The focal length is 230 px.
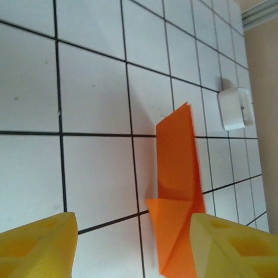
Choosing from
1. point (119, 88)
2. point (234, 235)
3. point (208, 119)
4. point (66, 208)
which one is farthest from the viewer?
point (208, 119)

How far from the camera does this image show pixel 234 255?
62 millimetres

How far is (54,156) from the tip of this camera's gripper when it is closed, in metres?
0.15

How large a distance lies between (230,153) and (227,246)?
1.577 feet

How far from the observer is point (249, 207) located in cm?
55.4

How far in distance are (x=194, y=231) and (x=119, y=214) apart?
19.0cm

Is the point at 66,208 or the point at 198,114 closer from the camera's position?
the point at 66,208

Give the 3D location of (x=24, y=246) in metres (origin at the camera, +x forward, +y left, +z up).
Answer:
(0.071, 0.036, -0.034)

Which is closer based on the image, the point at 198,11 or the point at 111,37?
the point at 111,37

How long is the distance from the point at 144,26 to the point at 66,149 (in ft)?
0.75

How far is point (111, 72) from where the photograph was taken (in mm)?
286

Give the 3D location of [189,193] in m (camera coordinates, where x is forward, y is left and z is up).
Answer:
(0.248, -0.054, -0.058)

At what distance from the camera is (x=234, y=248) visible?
0.222 ft

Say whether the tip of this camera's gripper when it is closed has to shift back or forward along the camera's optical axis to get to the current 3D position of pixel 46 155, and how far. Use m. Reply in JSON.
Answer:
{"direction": "forward", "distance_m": 0.119}

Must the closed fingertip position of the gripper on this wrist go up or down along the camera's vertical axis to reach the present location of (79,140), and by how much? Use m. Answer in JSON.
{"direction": "up", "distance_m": 0.033}

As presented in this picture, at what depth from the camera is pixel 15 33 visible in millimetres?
205

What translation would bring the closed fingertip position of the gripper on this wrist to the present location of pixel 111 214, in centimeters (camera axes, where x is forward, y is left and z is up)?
(16.5, 2.9, -5.1)

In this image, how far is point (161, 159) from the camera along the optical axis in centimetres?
31.0

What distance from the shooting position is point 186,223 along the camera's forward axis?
24.7 cm

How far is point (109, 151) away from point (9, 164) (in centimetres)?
11.0

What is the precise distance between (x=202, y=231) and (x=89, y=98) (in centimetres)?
20.8

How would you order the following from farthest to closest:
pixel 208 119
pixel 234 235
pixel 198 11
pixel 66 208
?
pixel 198 11 > pixel 208 119 > pixel 66 208 > pixel 234 235

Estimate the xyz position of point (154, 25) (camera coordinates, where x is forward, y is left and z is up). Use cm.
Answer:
(36.4, -2.4, 18.0)

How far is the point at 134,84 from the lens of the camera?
1.028 ft

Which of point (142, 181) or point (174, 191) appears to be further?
point (142, 181)

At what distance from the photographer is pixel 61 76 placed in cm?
23.4

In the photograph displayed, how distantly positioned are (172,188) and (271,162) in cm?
52.4
